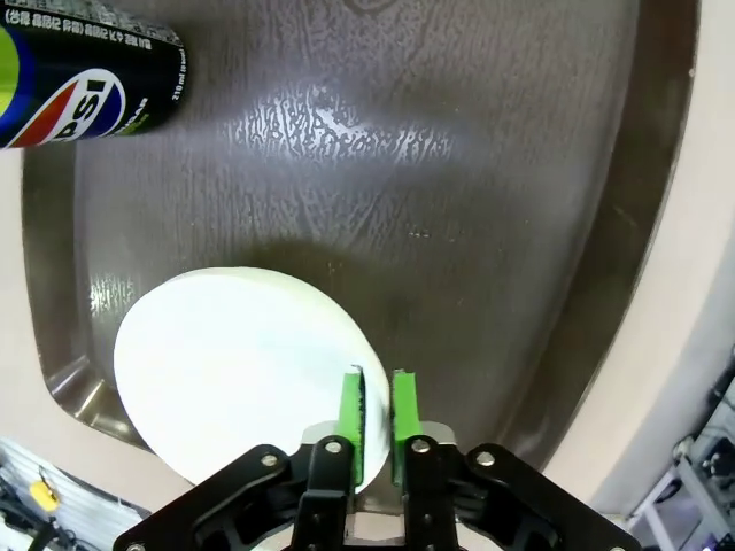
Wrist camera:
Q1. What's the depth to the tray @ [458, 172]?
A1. Roughly 16.3 centimetres.

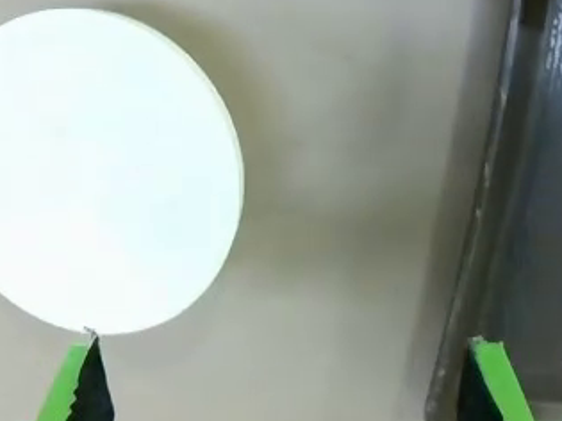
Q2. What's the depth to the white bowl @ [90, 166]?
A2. Roughly 20.5 centimetres.

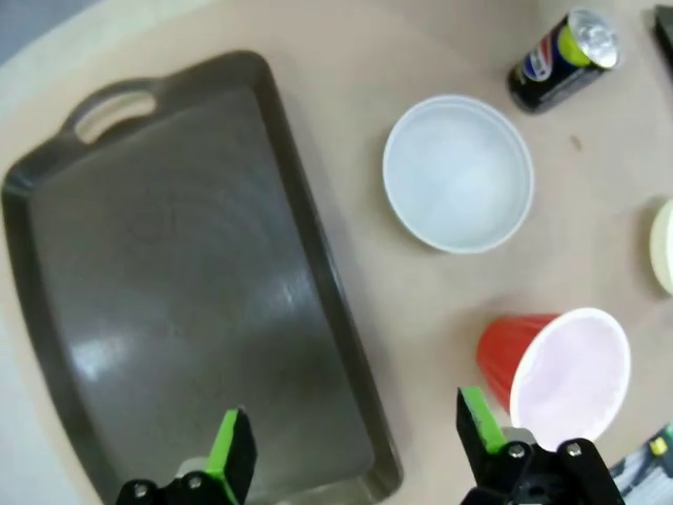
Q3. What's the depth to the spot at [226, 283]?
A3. Roughly 29.0 centimetres.

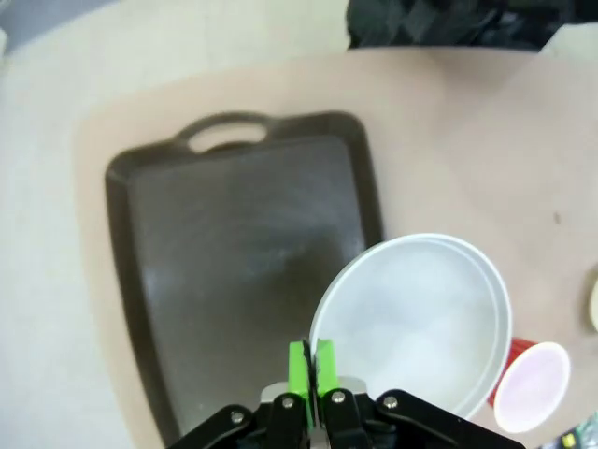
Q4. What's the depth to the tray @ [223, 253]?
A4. Roughly 35.0 centimetres.

